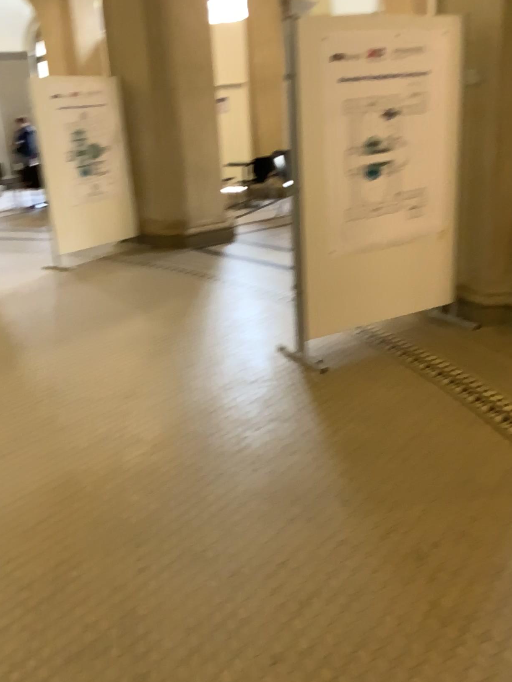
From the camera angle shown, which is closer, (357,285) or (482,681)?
(482,681)

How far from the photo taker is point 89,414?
3559 mm

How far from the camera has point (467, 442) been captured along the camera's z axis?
306cm

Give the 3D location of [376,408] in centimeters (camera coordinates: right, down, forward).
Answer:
(62, 35, 345)

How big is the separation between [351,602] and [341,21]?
9.86 ft

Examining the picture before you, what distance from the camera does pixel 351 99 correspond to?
12.5 ft

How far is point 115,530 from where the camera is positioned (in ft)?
8.36

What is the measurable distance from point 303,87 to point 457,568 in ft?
8.47

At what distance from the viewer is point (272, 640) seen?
6.49 feet

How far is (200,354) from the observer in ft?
14.3

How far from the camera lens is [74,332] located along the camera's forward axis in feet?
15.9

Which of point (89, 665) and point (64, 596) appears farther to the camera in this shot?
point (64, 596)

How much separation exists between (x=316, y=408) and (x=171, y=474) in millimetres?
921

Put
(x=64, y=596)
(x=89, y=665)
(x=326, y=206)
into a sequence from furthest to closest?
(x=326, y=206), (x=64, y=596), (x=89, y=665)

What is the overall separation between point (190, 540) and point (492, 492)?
1.20 metres

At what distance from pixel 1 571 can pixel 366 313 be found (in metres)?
2.70

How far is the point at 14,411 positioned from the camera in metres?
3.65

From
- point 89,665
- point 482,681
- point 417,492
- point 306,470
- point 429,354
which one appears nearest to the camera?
point 482,681

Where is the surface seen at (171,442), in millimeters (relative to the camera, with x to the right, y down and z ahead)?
(-406, 490, 3209)

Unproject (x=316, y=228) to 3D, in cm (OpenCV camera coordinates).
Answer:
(35, -65, 386)

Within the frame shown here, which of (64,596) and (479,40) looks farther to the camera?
(479,40)

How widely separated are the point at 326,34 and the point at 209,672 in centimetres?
316

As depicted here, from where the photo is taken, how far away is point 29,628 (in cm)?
209
